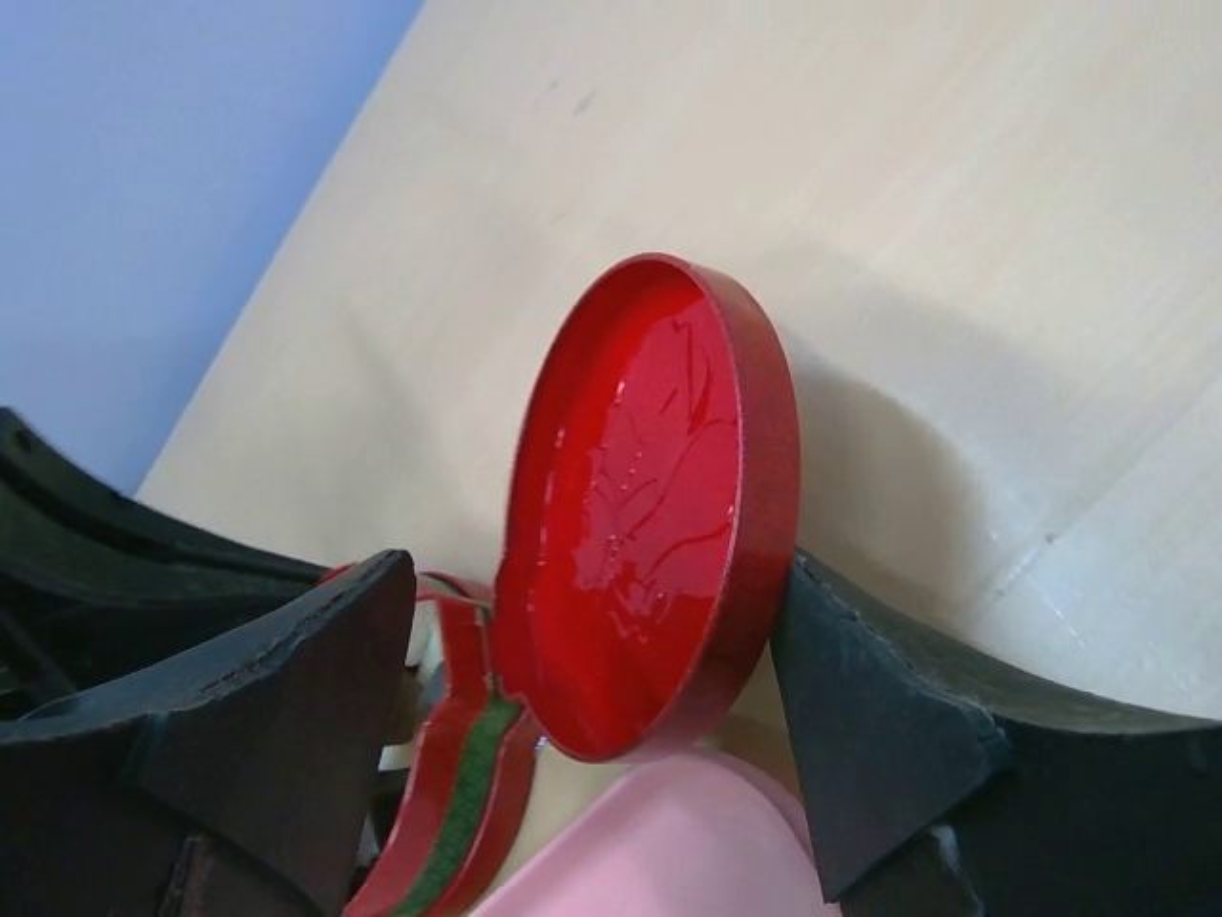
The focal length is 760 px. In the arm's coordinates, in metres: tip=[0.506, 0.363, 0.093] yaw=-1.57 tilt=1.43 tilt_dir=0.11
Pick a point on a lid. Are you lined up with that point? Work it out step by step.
Lid: at (652, 524)
Spot straight below the gripper: (662, 593)
Gap right in the image ~ -0.003 m
Gap up in the image ~ 0.018 m
Image right, in the arm's axes = (cos(yaw), sin(yaw)) = (cos(-1.57), sin(-1.57)) = (0.001, -1.000)
Image up, in the arm's axes = (-sin(yaw), cos(yaw)) = (1.000, 0.001)
Move = gap right * image right + gap up * image up = -0.003 * (0.001, -1.000) + 0.018 * (1.000, 0.001) = (0.018, 0.003) m
Target = tip + move = (0.506, 0.363) + (0.018, 0.003) = (0.524, 0.366) m
Distance to move = sqrt(0.018**2 + 0.003**2) = 0.018 m
Lined up (within 0.02 m)? 0.018 < 0.02, so yes
